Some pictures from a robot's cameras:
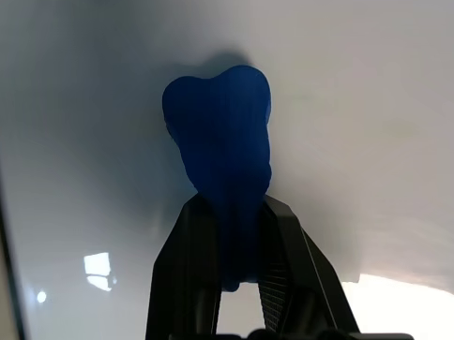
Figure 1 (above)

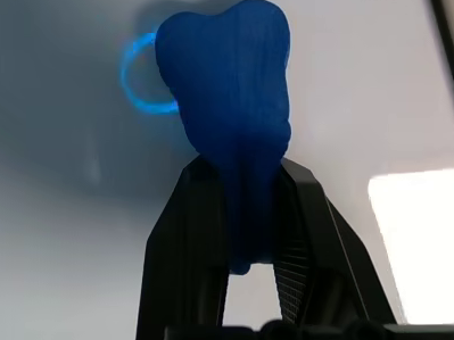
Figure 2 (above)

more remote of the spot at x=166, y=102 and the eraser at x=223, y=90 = The spot at x=166, y=102
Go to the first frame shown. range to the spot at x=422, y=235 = 16.6 cm
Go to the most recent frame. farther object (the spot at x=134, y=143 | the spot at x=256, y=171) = The spot at x=134, y=143
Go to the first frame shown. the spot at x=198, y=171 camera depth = 12.6 cm
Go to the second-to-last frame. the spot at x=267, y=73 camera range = 14.5 cm
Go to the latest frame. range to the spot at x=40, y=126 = 15.9 cm
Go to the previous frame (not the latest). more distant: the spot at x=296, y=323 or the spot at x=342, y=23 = The spot at x=342, y=23
